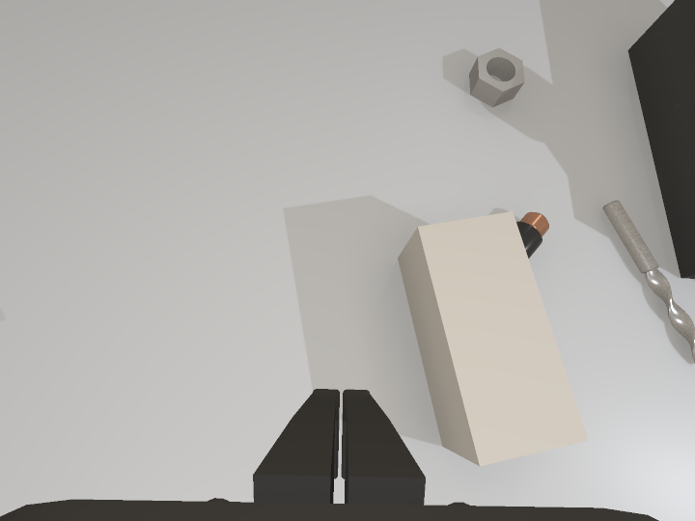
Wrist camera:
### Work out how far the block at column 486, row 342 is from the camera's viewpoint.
18.5 centimetres

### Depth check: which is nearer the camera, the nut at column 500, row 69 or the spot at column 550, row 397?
the spot at column 550, row 397

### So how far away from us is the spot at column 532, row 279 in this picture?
19.5 centimetres

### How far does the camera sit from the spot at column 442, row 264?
19.4 centimetres

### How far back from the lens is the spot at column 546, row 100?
29.3 centimetres

